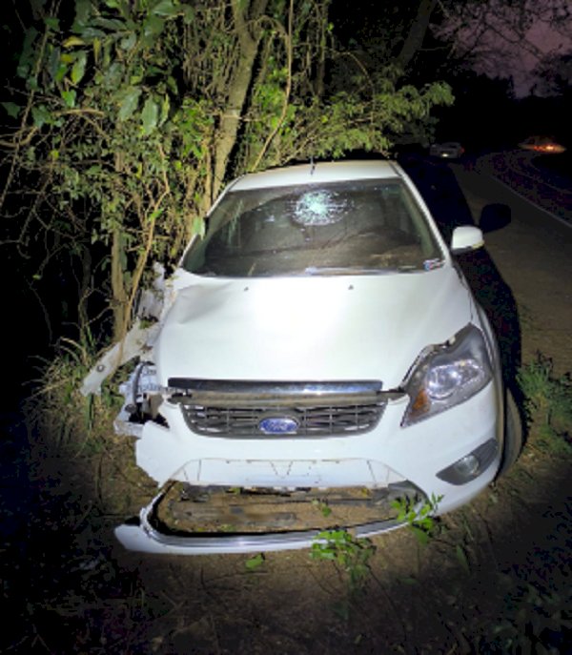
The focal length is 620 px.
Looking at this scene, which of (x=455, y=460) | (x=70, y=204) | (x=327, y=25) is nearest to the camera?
(x=455, y=460)

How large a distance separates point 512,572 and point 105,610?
1.81m

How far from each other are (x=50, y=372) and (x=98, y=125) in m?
1.91

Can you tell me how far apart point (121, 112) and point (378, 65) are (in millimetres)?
7107

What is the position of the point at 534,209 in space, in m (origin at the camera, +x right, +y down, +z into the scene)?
(5.45, -2.59, 13.66)

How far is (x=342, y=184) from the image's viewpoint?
4.38m

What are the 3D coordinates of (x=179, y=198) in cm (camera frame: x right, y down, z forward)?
(-90, -109, 526)

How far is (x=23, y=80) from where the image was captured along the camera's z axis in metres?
4.37

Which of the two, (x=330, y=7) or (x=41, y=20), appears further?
(x=330, y=7)

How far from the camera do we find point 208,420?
9.32ft

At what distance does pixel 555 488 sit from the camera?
3383mm

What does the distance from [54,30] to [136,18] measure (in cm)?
51

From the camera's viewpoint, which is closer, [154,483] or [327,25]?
[154,483]

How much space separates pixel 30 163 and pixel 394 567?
12.0 ft

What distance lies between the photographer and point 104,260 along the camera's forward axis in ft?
18.0

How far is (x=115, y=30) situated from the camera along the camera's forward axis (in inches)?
151

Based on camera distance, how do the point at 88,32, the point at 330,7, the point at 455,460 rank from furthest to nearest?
the point at 330,7, the point at 88,32, the point at 455,460

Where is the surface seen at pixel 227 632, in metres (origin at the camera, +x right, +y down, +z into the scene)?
(-0.24, 1.27, 2.59)

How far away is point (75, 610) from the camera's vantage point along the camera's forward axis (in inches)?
108

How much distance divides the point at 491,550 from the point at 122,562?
1779mm

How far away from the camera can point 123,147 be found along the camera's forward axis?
4672 millimetres

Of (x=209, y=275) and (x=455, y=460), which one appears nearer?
(x=455, y=460)

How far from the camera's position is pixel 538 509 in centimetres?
322
